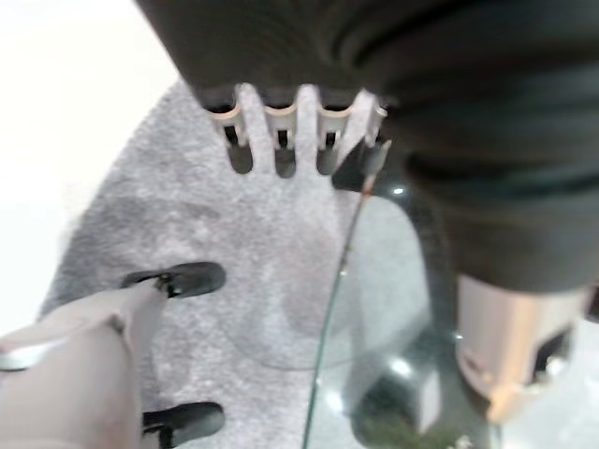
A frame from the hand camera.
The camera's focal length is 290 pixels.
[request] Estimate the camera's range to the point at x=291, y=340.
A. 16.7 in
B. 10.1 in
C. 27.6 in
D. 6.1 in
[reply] C. 27.6 in
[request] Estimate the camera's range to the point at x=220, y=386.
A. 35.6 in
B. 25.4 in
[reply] B. 25.4 in
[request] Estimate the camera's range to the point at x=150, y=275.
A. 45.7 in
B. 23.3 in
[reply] B. 23.3 in
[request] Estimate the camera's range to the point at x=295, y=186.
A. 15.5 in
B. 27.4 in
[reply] B. 27.4 in
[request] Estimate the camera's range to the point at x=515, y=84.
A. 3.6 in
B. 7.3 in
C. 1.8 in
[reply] C. 1.8 in
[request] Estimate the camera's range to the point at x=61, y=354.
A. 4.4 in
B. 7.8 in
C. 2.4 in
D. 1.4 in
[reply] B. 7.8 in
